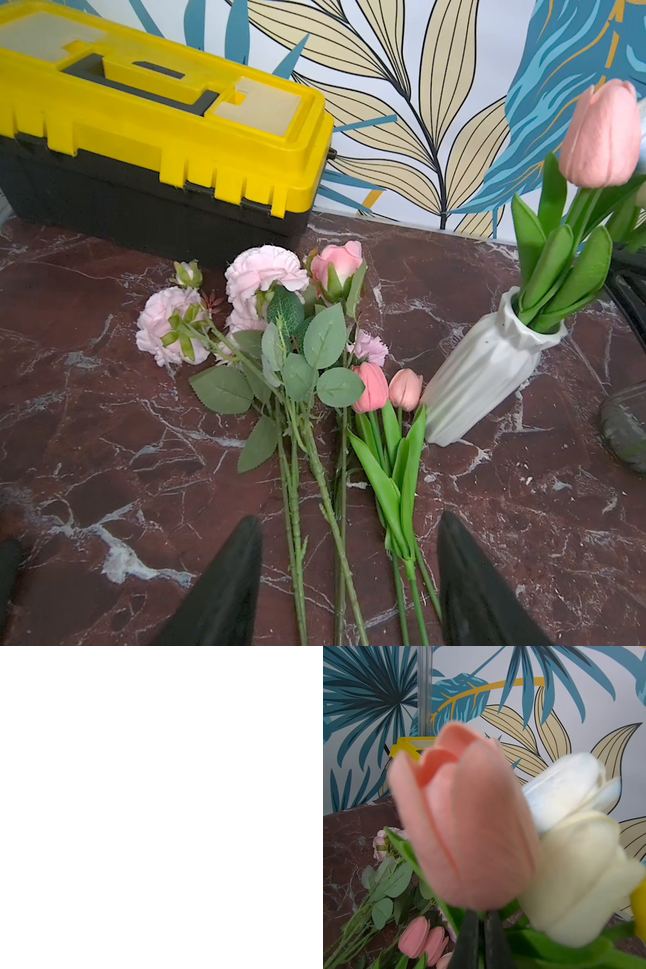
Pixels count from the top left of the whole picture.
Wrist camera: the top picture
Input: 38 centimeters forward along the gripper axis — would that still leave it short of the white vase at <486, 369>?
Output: Nope.
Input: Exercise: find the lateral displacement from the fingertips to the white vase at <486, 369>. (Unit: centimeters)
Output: right 11.4
